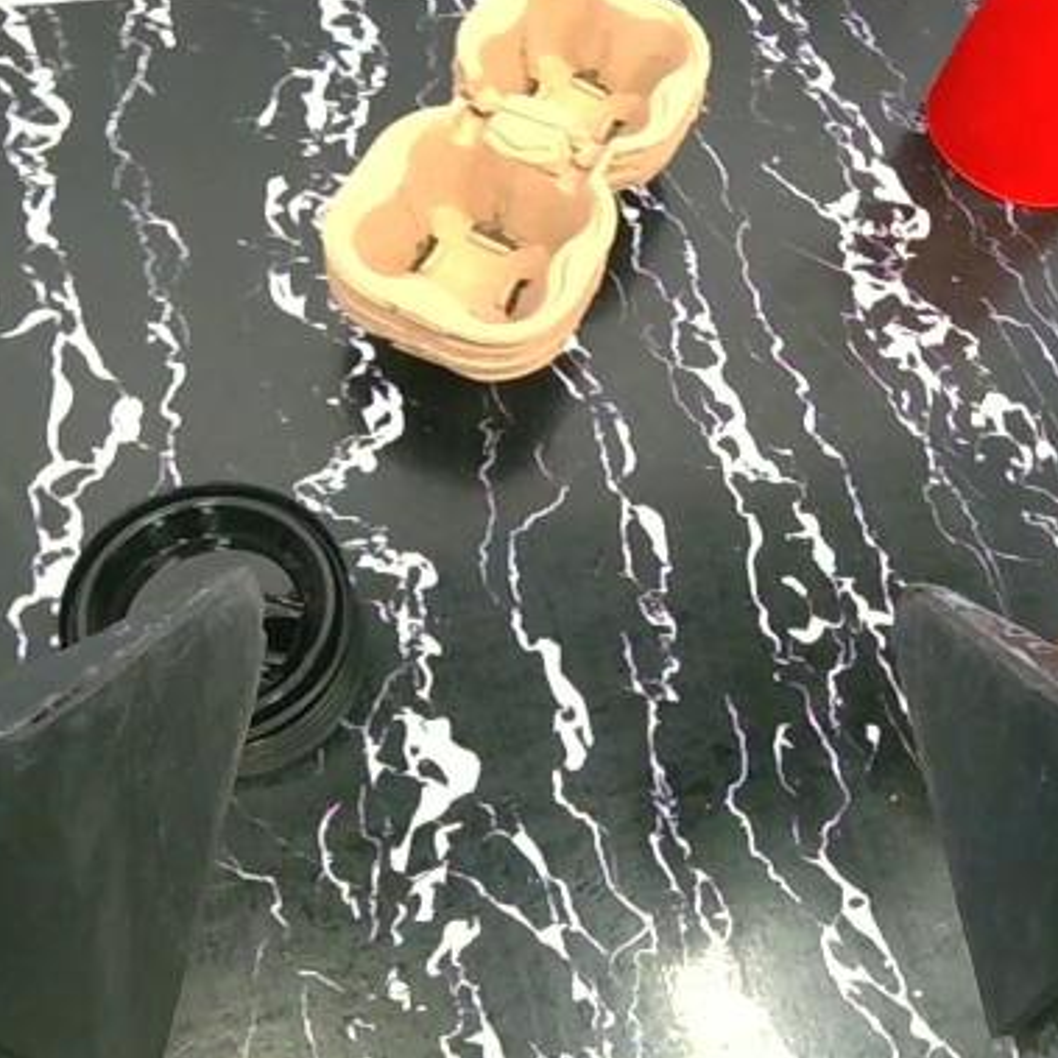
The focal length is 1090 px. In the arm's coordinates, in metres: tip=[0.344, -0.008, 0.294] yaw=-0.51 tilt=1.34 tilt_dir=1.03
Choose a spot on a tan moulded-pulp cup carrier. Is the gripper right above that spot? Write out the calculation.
Tan moulded-pulp cup carrier: pixel (467, 235)
Going straight down, the gripper lands at: (489, 869)
Error right in the picture ≈ -0.026 m
Error up in the picture ≈ 0.259 m
Picture right, in the arm's axes = (cos(yaw), sin(yaw)) = (cos(-0.51), sin(-0.51)) = (0.873, -0.488)
Picture up, in the arm's axes = (-sin(yaw), cos(yaw)) = (0.488, 0.873)
Move = error right × picture right + error up × picture up = -0.026 × (0.873, -0.488) + 0.259 × (0.488, 0.873) = (0.104, 0.239) m
Target = tip + move = (0.344, -0.008) + (0.104, 0.239) = (0.448, 0.231) m
Length of the move = √(0.104² + 0.239²) = 0.261 m
Lined up (within 0.02 m)? 0.261 ≥ 0.02, so no
